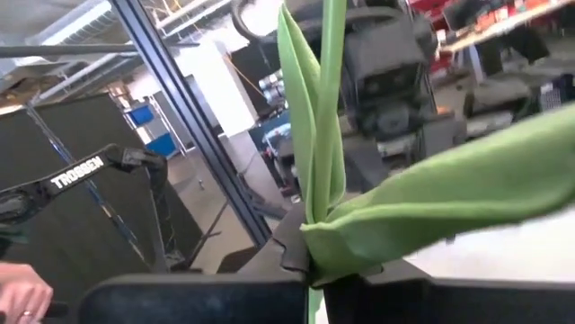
(1) In this image, which is closer: the spot at pixel (460, 40) or the spot at pixel (90, 76)? Reply in plain English.
Solution: Between the spot at pixel (460, 40) and the spot at pixel (90, 76), the one more in the foreground is the spot at pixel (460, 40).
(2) Say how far the spot at pixel (159, 162) is from the spot at pixel (390, 112). Reply in plain English.
Solution: Between the spot at pixel (159, 162) and the spot at pixel (390, 112), the distance is 0.57 meters.
(3) Which would the camera see as farther away: the spot at pixel (159, 162) or the spot at pixel (119, 39)? Reply in plain English.
Solution: In this photo, of the spot at pixel (159, 162) and the spot at pixel (119, 39), the more distant one is the spot at pixel (119, 39).
(4) I'd like to know how much farther the spot at pixel (29, 174) is than the spot at pixel (390, 112) from where the camera is. Reply in plain English.
Solution: Relative to the camera, the spot at pixel (29, 174) is deeper than the spot at pixel (390, 112) by 1.54 meters.
(5) For this image, determine the depth of the spot at pixel (128, 218). Reply in plain English.
Solution: The depth of the spot at pixel (128, 218) is 2.34 meters.
